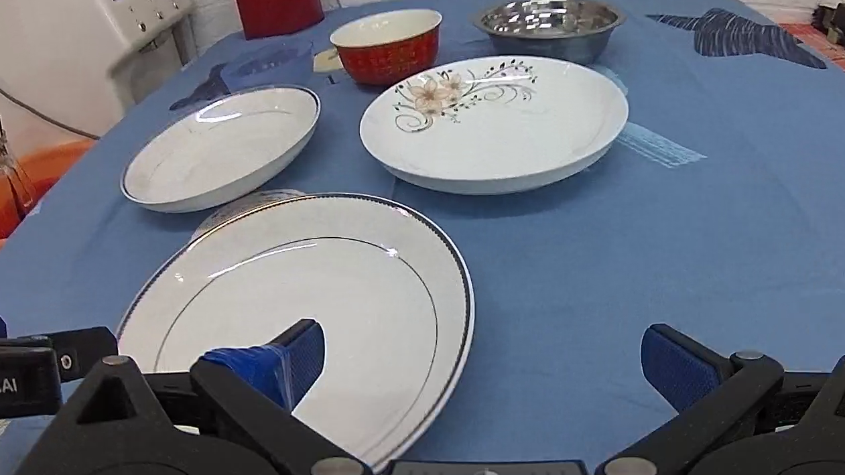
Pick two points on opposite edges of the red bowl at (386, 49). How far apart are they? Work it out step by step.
Actual size: about 9.4 cm
Edges: (341, 62), (439, 30)
Size in the image = sqrt((439 - 341)^2 + (62 - 30)^2) = 103 px
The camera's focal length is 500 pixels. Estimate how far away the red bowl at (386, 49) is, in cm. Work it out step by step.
Distance from the camera = focal length * actual size / size in the image = 500 * 9.4 / 103 = 45.6 cm
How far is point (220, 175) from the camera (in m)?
0.356
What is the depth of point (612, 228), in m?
0.273
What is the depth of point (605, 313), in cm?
22.6
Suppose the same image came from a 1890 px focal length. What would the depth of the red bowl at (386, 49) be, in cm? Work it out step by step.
Distance from the camera = focal length * actual size / size in the image = 1890 * 9.4 / 103 = 172.5 cm
